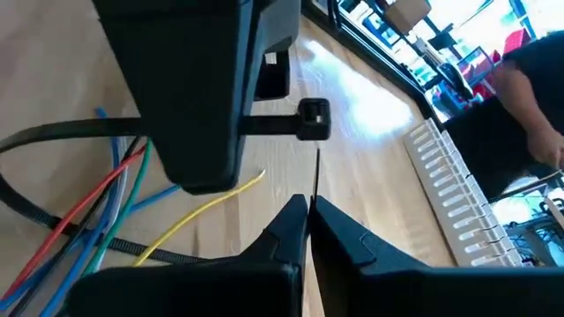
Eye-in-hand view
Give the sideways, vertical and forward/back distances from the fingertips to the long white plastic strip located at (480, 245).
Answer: right by 0.21 meters, down by 0.14 meters, forward by 0.16 meters
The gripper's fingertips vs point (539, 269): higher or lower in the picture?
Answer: higher
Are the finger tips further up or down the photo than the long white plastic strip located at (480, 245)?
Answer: up
